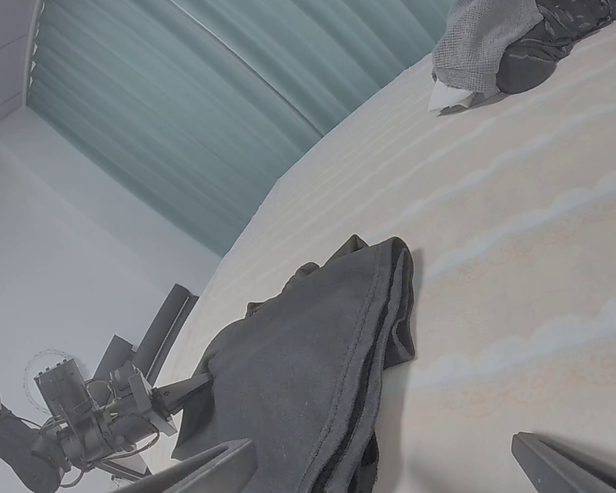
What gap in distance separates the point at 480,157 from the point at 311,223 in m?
0.295

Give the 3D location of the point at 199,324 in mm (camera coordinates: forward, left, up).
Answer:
(763, 307, -203)

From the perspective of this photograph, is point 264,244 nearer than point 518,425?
No

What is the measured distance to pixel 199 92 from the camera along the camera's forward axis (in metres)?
1.683

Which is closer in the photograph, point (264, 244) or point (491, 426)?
point (491, 426)

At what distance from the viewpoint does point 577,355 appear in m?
0.069

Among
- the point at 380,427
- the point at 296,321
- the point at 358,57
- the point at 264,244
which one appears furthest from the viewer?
the point at 358,57

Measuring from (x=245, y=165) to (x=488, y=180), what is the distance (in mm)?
1938

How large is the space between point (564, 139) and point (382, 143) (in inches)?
13.33

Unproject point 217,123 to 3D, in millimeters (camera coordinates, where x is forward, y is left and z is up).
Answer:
(1803, 592, 789)

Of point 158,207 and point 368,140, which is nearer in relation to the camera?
point 368,140

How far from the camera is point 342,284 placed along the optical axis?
185mm

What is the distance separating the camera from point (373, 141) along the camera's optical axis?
528 mm

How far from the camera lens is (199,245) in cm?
268.6

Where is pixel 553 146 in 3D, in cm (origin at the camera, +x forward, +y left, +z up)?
(14.7, -16.2, 7.9)

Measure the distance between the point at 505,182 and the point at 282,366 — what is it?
20.1 cm

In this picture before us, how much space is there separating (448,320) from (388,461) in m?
0.079

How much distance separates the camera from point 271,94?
1.589 meters

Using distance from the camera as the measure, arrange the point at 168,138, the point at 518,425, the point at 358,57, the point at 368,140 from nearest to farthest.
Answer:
the point at 518,425 → the point at 368,140 → the point at 358,57 → the point at 168,138

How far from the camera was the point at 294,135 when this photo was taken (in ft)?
5.649

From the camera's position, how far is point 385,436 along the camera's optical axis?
0.379 feet

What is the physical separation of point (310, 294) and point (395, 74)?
1489 mm

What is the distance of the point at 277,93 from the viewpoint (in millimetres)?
1576
